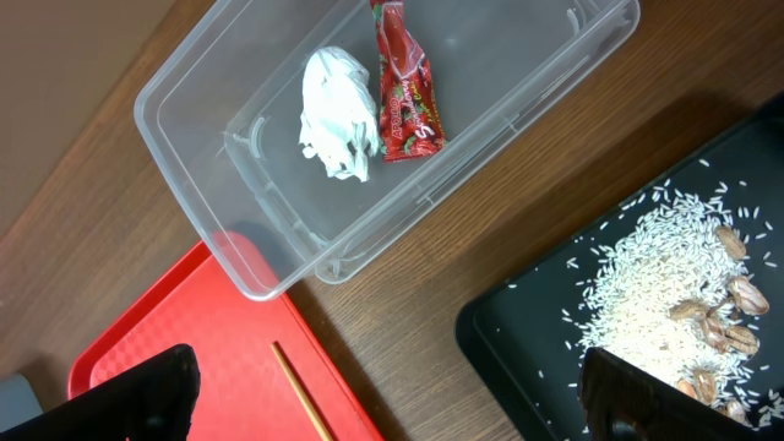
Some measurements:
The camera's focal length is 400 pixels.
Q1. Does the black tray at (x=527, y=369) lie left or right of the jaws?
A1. Right

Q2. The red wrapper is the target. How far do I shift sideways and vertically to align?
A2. 1.1 cm to the right; 3.6 cm up

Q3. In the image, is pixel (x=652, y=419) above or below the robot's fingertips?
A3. Below

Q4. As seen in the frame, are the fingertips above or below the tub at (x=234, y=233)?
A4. Below

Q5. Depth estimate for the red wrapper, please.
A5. About 31.3 cm

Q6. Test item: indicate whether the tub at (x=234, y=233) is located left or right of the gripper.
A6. Left

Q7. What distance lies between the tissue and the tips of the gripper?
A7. About 25.8 cm

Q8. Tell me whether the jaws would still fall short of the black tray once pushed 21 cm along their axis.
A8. No

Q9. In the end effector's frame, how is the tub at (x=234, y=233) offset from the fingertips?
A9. 11.2 cm to the left; 5.7 cm down; 18.4 cm forward

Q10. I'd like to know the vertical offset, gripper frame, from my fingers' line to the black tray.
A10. 15.9 cm down

